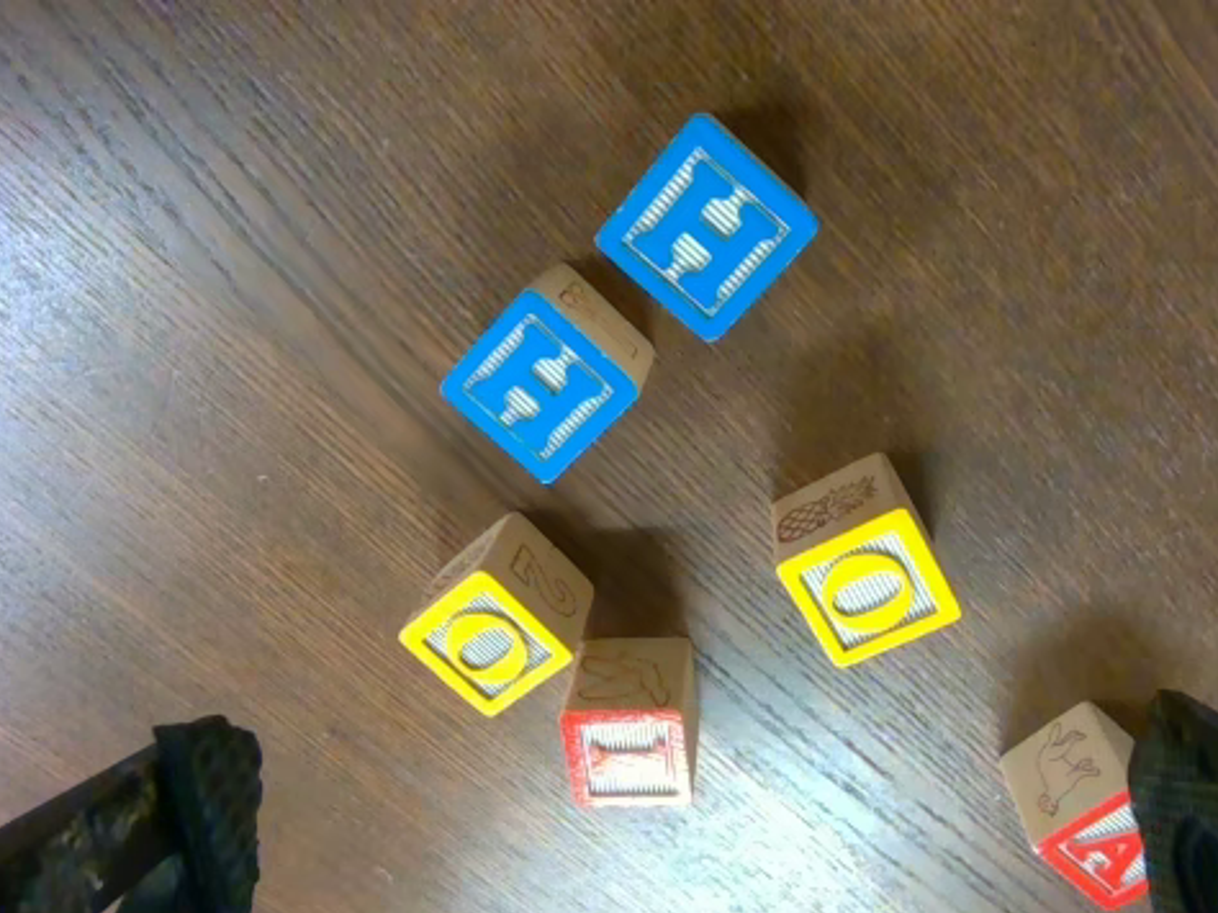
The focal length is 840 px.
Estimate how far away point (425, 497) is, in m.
0.213
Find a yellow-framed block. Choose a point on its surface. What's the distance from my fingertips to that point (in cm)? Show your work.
Where the fingertips would meet: at (659, 760), depth ~ 9.5 cm
Yellow-framed block: at (864, 564), depth ~ 17.5 cm
Forward = object depth - fingertip depth = 17.5 - 9.5 = 8.0 cm
Right of the fingertips ~ 4.2 cm
Down from the fingertips ~ -1.3 cm
Distance = sqrt(forward**2 + right**2 + down**2) = sqrt(8.0**2 + 4.2**2 + (-1.3)**2) = 9.1 cm
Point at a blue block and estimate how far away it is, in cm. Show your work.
Location: (540, 389)
Opposite edges: (483, 337), (596, 439)
Apparent size = sqrt((596 - 483)**2 + (439 - 337)**2) = 152 px
Physical size ~ 3.0 cm
Depth = focal length * physical size / apparent size = 840 * 3.0 / 152 = 16.6 cm
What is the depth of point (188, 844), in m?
0.076
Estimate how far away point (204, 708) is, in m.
0.248
